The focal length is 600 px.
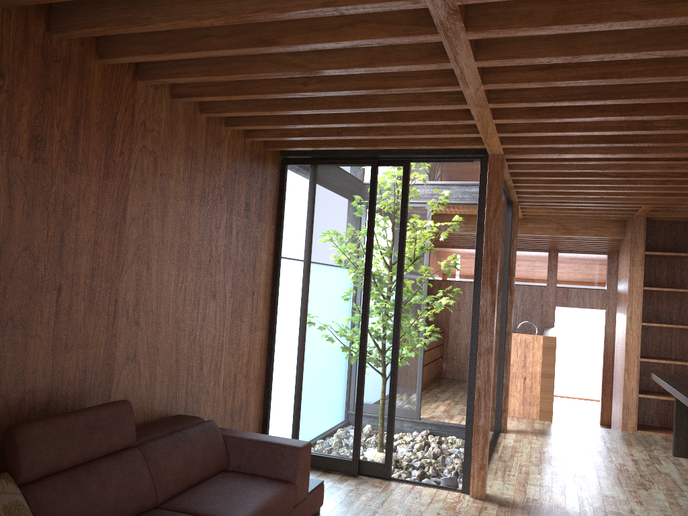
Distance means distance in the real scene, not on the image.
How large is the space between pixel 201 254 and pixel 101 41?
1.32 meters

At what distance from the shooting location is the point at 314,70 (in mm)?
2672

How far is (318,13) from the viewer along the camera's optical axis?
210 cm

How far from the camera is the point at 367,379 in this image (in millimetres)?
4299

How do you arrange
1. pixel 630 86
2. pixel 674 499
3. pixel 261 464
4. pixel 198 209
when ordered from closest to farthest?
pixel 630 86
pixel 261 464
pixel 198 209
pixel 674 499

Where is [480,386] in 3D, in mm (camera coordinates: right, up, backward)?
(841, -834, -3968)

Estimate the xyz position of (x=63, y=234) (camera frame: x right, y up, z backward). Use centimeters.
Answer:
(-125, 11, -256)

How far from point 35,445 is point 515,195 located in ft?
14.9

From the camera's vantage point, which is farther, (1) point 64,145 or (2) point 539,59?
(1) point 64,145

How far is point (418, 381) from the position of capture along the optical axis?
20.4 feet

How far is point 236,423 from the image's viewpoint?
13.4ft

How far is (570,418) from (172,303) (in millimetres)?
7436

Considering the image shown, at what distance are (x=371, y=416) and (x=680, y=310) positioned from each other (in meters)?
4.21

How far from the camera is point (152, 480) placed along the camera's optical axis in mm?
2657

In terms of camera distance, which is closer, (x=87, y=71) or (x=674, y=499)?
(x=87, y=71)

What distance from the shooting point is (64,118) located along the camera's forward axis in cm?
253

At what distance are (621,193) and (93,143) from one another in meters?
4.39

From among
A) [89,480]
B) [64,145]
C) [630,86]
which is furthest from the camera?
[630,86]

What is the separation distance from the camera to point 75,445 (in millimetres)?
2358

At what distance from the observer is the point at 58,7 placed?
243 centimetres

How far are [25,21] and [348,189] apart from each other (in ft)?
7.99

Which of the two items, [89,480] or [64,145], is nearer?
[89,480]

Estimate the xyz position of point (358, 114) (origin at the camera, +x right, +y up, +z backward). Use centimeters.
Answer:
(3, 86, -349)
